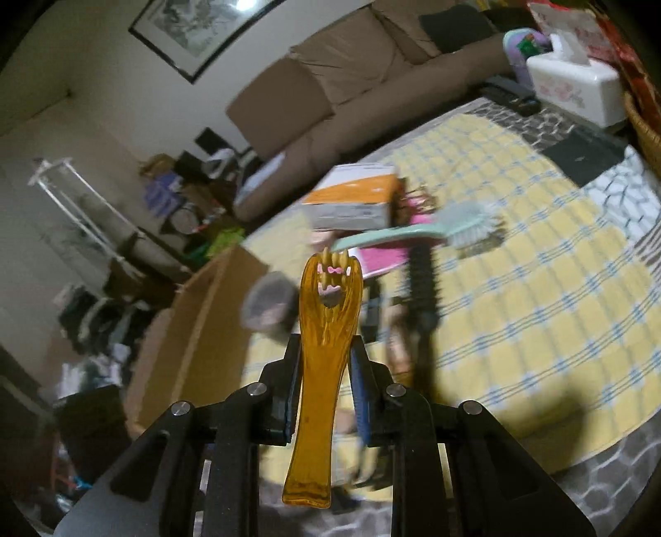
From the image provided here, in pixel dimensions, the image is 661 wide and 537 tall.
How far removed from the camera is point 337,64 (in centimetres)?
101.7

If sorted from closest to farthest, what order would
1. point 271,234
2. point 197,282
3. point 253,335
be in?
point 253,335
point 197,282
point 271,234

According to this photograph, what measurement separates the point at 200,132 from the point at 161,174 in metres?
0.451

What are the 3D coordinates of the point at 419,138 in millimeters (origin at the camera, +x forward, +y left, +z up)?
(428, -189, 271)

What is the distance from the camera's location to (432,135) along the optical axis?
1.324 feet

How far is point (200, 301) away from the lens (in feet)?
1.860

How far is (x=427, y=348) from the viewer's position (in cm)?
19.8

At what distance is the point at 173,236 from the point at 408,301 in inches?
80.77

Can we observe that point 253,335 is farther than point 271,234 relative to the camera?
No

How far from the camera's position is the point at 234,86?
133.3cm

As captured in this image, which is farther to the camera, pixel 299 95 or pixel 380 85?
pixel 299 95

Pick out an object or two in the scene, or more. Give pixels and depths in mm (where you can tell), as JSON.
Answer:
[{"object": "yellow checked cloth", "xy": [537, 314], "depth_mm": 148}, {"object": "amber plastic hairbrush", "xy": [326, 343]}, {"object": "cardboard box", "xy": [186, 331], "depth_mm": 506}]

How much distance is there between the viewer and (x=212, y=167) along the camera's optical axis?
1275 mm

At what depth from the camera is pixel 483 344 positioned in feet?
0.556

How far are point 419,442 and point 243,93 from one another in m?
1.829

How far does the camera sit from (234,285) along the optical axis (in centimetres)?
40.2

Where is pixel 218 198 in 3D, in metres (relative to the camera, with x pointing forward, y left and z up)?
(1.224, 0.559, 0.403)

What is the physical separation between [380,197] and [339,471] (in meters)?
0.285
